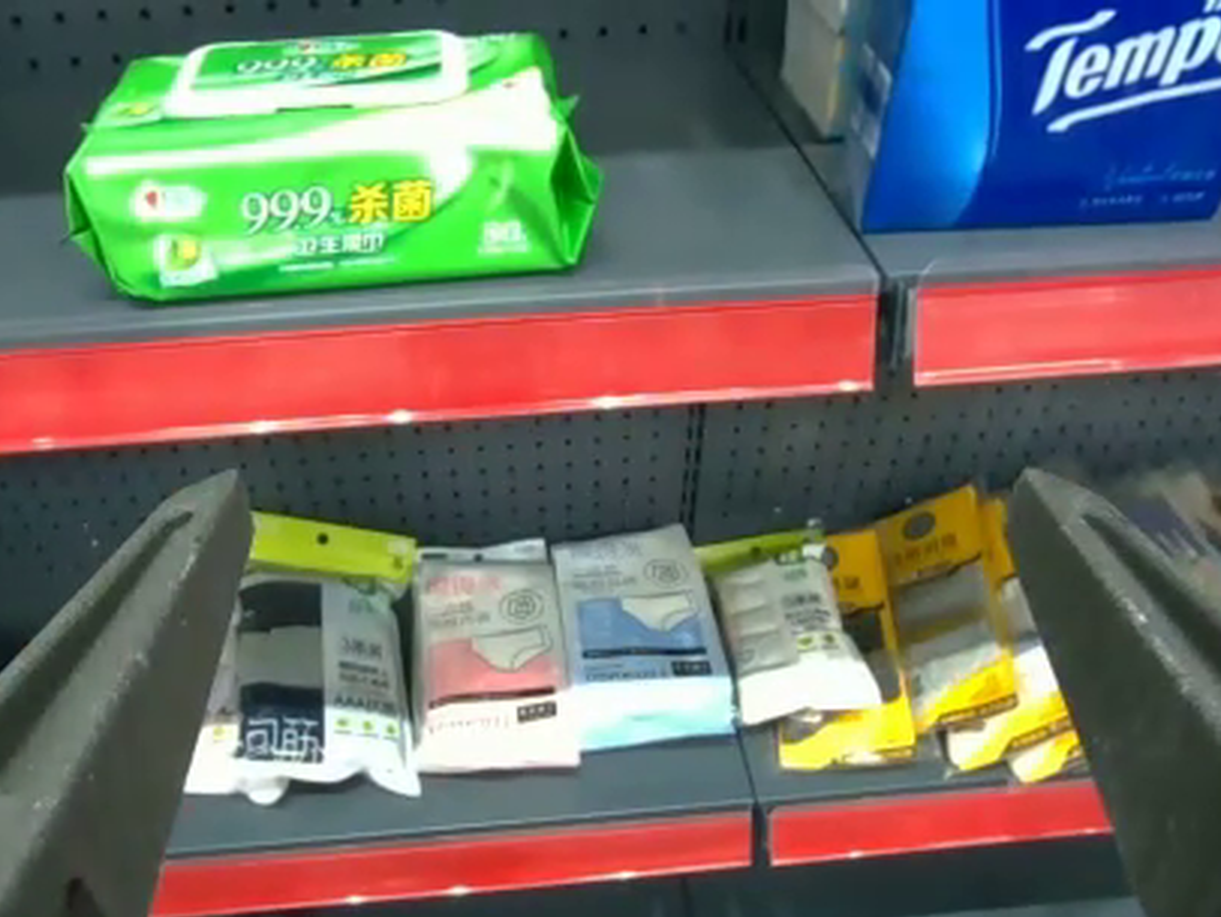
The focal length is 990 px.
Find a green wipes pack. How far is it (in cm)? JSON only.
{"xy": [335, 163], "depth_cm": 36.6}
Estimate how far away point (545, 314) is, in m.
0.39
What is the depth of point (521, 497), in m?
0.82
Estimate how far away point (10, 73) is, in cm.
59.5
